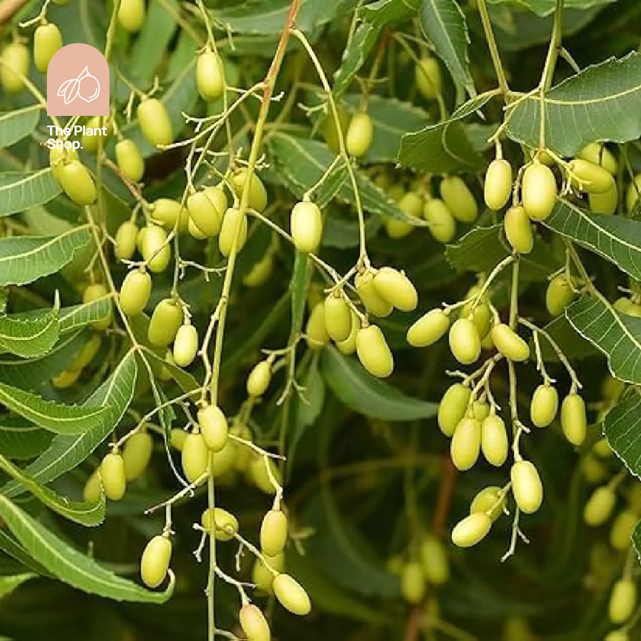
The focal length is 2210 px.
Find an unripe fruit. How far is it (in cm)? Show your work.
Position in the image: (538, 191)
Opposite edges: (538, 162), (538, 220)
Size in the image = 220 − 162 = 58 px
Real size ≈ 1.7 cm
Depth = focal length × real size ÷ size in the image = 2210 × 1.7 ÷ 58 = 64.8 cm
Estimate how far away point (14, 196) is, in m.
0.72
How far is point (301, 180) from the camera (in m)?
0.76
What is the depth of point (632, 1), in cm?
84.0
